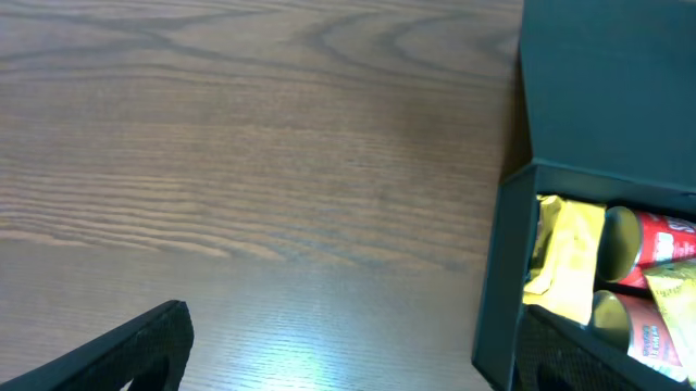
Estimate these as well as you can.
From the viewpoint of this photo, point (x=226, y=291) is 362 millimetres away.
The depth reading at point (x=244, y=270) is 365 millimetres.
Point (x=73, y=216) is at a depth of 387 millimetres.
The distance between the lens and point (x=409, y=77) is 390 millimetres.
